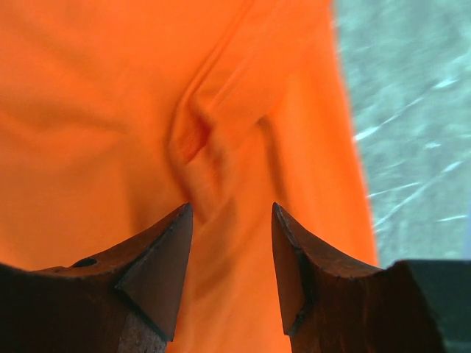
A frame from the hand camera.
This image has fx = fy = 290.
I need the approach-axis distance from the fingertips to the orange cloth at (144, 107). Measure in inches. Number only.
1.5
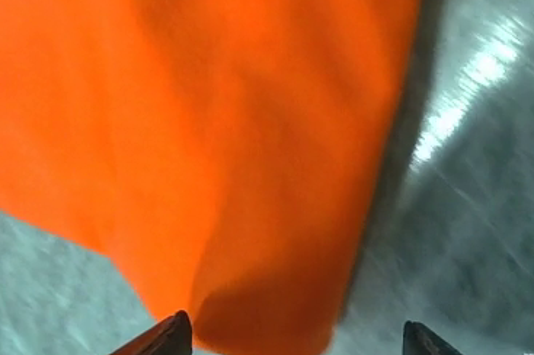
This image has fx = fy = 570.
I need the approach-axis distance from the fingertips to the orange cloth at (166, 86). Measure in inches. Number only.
1.9
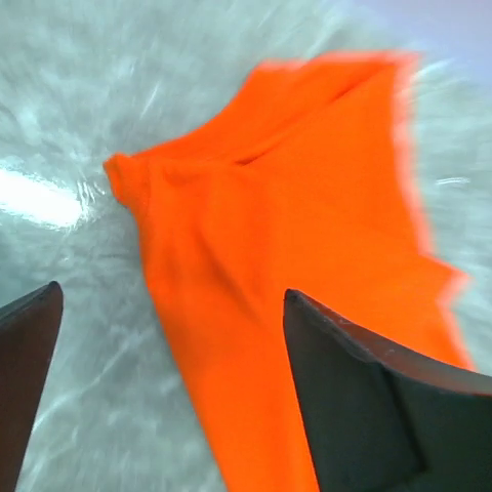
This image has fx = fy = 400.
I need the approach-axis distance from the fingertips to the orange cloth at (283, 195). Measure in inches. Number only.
5.6
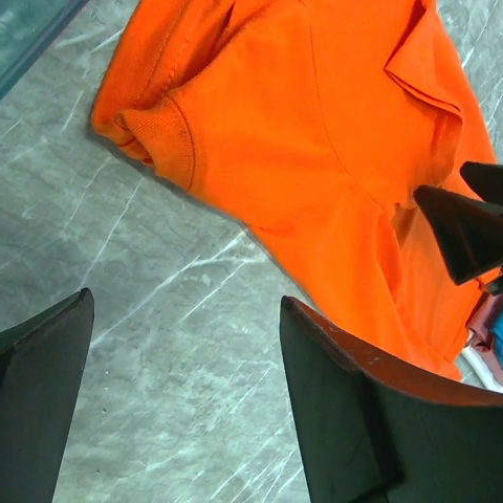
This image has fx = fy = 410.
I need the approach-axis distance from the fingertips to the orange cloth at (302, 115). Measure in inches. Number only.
5.4
